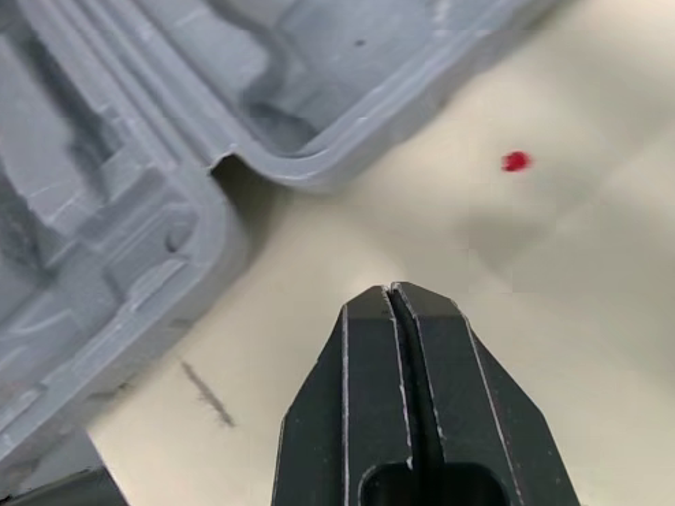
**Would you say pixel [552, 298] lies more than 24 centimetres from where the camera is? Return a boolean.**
false

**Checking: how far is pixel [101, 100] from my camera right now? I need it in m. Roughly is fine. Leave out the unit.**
0.14

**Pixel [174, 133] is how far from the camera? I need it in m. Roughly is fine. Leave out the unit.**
0.13

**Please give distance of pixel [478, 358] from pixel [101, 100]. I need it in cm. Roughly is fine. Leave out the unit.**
12

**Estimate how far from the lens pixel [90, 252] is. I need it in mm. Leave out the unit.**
138

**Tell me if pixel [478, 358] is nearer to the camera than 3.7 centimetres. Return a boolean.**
false

